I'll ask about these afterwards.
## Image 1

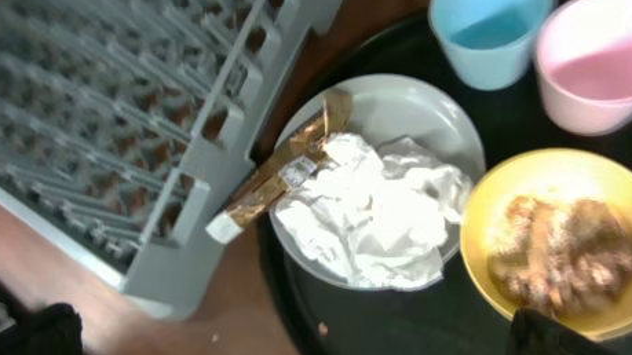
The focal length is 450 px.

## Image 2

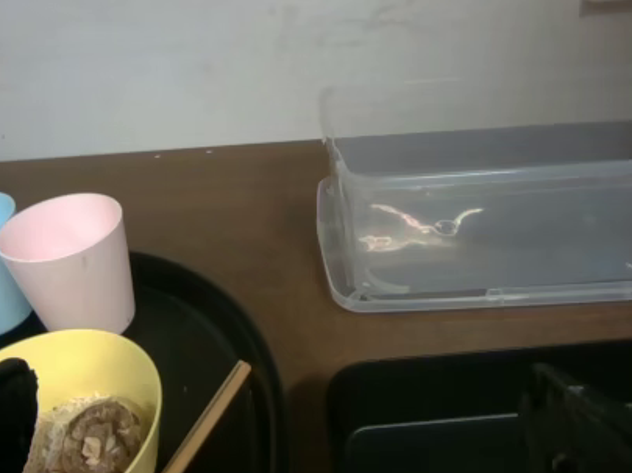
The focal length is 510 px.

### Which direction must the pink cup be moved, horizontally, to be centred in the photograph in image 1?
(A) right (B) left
(B) left

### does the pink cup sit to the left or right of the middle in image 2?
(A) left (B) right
(A) left

